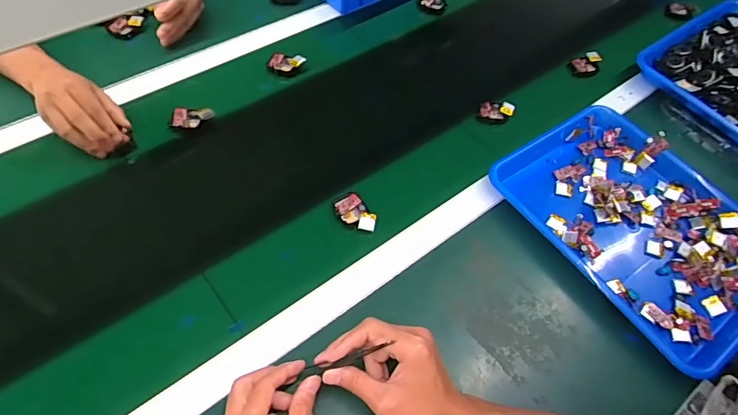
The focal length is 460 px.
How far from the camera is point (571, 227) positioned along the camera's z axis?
56.7 centimetres

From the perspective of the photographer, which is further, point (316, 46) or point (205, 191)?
point (205, 191)

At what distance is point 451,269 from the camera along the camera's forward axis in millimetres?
533

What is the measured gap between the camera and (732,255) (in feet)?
1.819

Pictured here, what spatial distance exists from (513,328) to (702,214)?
30.7 cm

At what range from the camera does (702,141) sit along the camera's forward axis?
686mm

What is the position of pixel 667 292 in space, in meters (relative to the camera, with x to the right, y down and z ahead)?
(0.351, 0.100, 0.527)

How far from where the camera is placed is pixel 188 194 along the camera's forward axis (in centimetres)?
87.4

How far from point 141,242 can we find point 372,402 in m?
0.641

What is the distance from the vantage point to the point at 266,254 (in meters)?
0.556

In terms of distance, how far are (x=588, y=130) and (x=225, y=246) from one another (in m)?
0.667

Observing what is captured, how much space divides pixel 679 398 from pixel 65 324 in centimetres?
93.6

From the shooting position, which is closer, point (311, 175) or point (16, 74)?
point (16, 74)

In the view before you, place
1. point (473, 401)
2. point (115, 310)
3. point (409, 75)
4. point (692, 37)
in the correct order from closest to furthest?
point (473, 401) < point (692, 37) < point (115, 310) < point (409, 75)

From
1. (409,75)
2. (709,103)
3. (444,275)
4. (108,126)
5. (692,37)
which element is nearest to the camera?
(444,275)

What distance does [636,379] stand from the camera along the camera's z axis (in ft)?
1.605

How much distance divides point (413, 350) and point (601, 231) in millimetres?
329

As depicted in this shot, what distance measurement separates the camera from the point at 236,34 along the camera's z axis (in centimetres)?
76.4

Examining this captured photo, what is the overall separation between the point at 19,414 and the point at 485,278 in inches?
18.55

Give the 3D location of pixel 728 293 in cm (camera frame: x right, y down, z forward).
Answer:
(42.1, 10.1, 52.4)

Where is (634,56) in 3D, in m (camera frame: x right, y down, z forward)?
(0.427, -0.243, 0.738)

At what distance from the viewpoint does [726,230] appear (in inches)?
22.73

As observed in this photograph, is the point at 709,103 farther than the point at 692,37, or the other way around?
the point at 692,37
